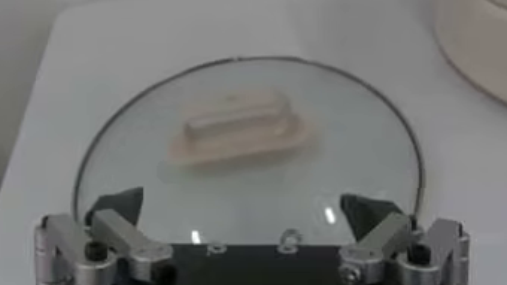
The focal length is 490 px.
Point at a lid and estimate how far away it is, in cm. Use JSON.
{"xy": [260, 136], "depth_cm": 38.1}
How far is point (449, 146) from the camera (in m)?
0.394
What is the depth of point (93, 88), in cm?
52.7
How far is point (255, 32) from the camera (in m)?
0.564
